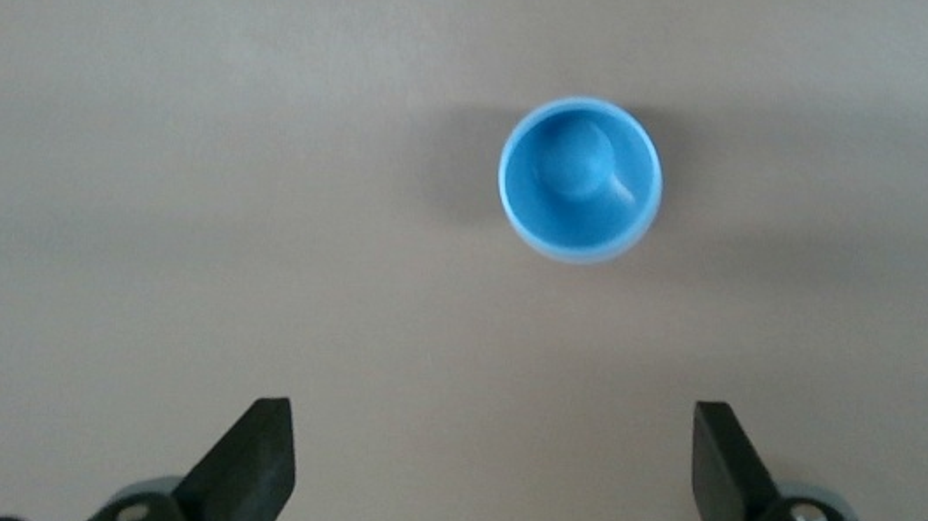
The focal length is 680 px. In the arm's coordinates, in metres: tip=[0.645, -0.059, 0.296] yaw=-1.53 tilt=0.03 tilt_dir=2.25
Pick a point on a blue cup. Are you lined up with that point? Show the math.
Blue cup: pixel (578, 167)
Where the gripper would land: (530, 231)
Gap right in the image ≈ 0.032 m
Gap up in the image ≈ 0.043 m
Image right, in the arm's axes = (cos(yaw), sin(yaw)) = (cos(-1.53), sin(-1.53)) = (0.041, -0.999)
Image up, in the arm's axes = (-sin(yaw), cos(yaw)) = (0.999, 0.041)
Move = gap right · image right + gap up · image up = 0.032 · (0.041, -0.999) + 0.043 · (0.999, 0.041) = (0.044, -0.030) m
New position = tip + move = (0.645, -0.059) + (0.044, -0.030) = (0.689, -0.089) m
Length of the move = √(0.044² + (-0.030)²) = 0.053 m
Lined up (within 0.02 m)? 0.053 ≥ 0.02, so no
